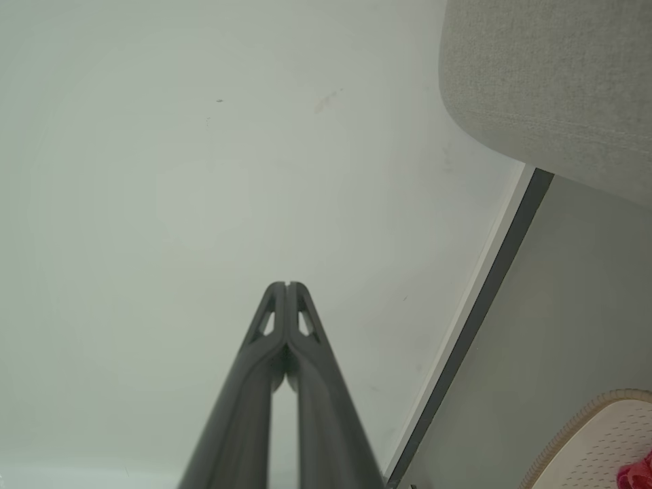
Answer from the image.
Find the distance between the spot at column 113, row 455 and the spot at column 66, row 177.
[A] 79.8 cm
[B] 36.5 cm
A
Find the distance between the spot at column 303, row 180 and the camera.
[A] 13.2 cm
[B] 35.6 cm
[C] 58.4 cm
[D] 21.6 cm
C
Depth estimate for the spot at column 113, row 455, please.
[A] 82.9 cm
[B] 43.1 cm
A
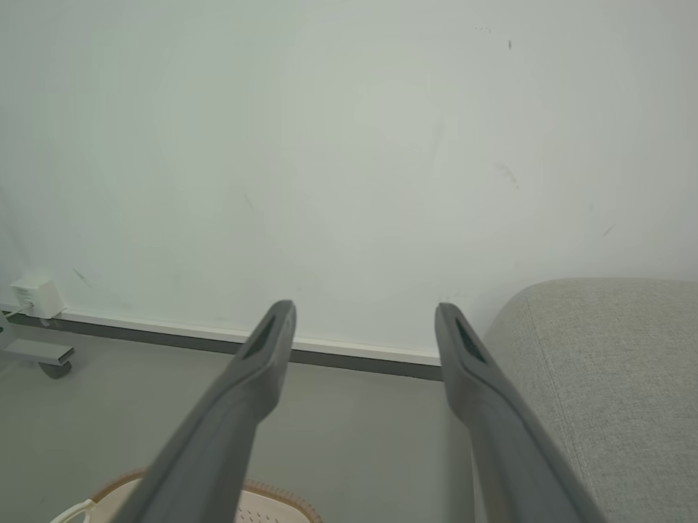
Find the distance between the spot at column 687, row 44 and the spot at column 3, row 418.
[A] 128.8 cm
[B] 33.5 cm
[C] 52.5 cm
[D] 82.2 cm
A
Find the distance between the spot at column 624, row 130 and the camera.
[A] 45.9 cm
[B] 100.5 cm
A
Depth estimate for the spot at column 387, row 324, please.
[A] 70.4 cm
[B] 154.3 cm
[C] 32.1 cm
A
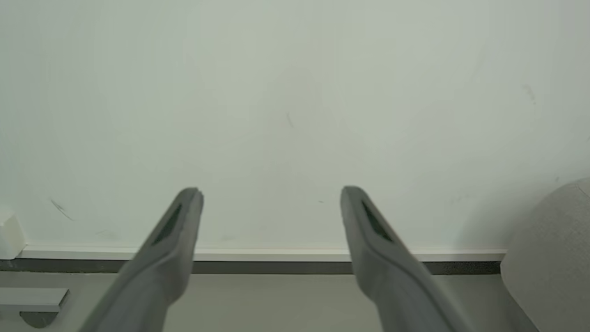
Find the distance between the spot at column 427, row 125 and the spot at column 439, row 215.
[A] 9.9 cm
[B] 4.5 cm
[C] 21.7 cm
C
Find the distance between the spot at column 427, row 125 and the camera.
[A] 65.6 cm
[B] 36.2 cm
A
Depth estimate for the spot at column 251, row 198, please.
[A] 47.0 cm
[B] 69.5 cm
B
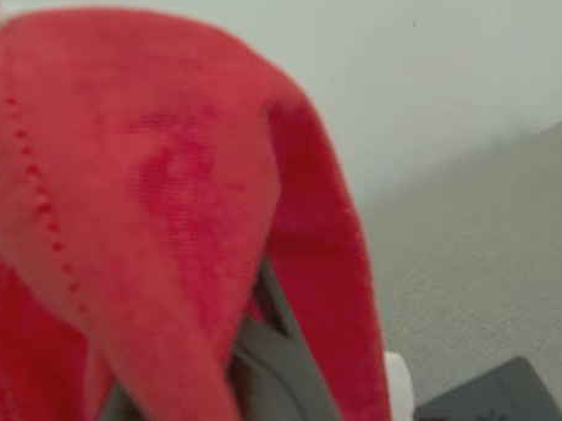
Find the distance between the spot at column 451, row 12 and the spot at column 481, row 222.
[A] 42.2 cm
[B] 71.4 cm
A
Find the distance between the spot at column 451, row 12 and the camera.
[A] 193.3 cm
[B] 102.2 cm
B
Depth estimate for the spot at column 478, row 133, please.
[A] 72.7 cm
[B] 44.6 cm
[C] 193.2 cm
[D] 118.6 cm
D
